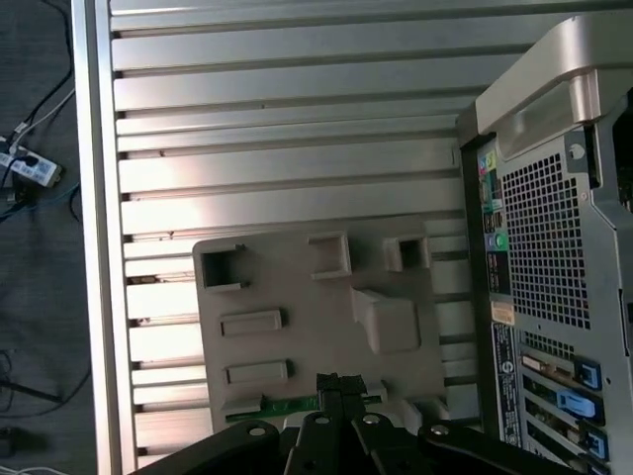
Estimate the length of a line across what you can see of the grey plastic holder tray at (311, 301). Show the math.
True size ≈ 21.4 cm
Opposite edges: (203, 336), (432, 301)
Size in the image = √((432 − 203)² + (336 − 301)²) = 232 px
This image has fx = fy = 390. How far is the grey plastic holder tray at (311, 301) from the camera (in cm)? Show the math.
Depth = focal length × true size / size in the image = 390 × 21.4 / 232 = 36.0 cm
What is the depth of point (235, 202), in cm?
37.1
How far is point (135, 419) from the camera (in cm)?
36.2
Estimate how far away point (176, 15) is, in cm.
37.6
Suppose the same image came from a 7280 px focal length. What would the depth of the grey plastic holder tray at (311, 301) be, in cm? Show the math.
Depth = focal length × true size / size in the image = 7280 × 21.4 / 232 = 671.5 cm
